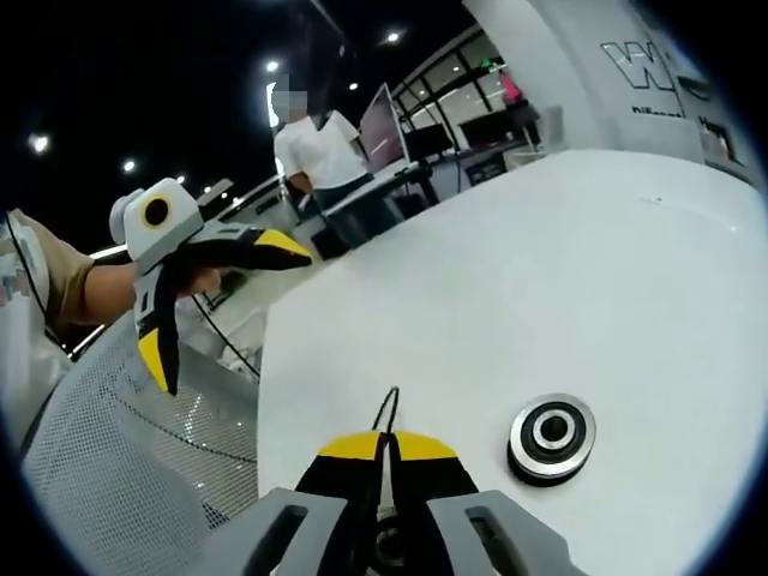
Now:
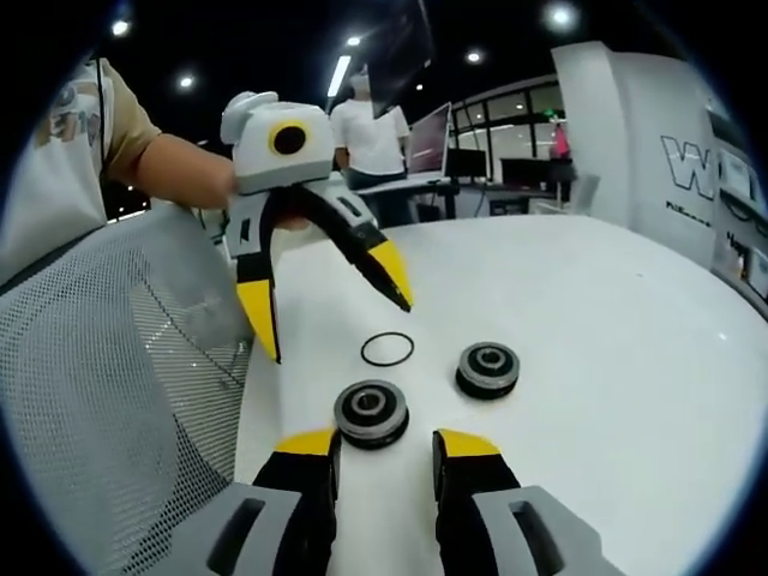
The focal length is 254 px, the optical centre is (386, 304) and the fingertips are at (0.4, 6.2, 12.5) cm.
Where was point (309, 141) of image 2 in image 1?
[170, 205]
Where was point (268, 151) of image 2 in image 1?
[146, 230]
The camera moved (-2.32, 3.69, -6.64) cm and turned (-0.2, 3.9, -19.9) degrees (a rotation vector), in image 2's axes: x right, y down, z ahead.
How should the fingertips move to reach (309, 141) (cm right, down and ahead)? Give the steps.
In image 1: (170, 205)
Lens distortion: too large to triangulate
Depth by eye: about 14.7 cm
Right of the camera: about -5.5 cm
Down from the camera: about -11.6 cm
From the fingertips = (right, down, depth) - fingertips = (-5.5, -11.6, 14.7) - (0.4, 6.2, 12.5) = (-5.9, -17.8, 2.2) cm
If I closed now, would that point be between the fingertips? no
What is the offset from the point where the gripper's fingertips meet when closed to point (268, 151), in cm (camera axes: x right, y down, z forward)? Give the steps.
In image 1: (146, 230)
Lens distortion: too large to triangulate
Depth by eye: about 13.7 cm
Right of the camera: about -8.1 cm
Down from the camera: about -10.5 cm
From the fingertips = (right, down, depth) - fingertips = (-8.1, -10.5, 13.7) - (0.4, 6.2, 12.5) = (-8.5, -16.7, 1.2) cm
If I closed now, would that point be between the fingertips? no
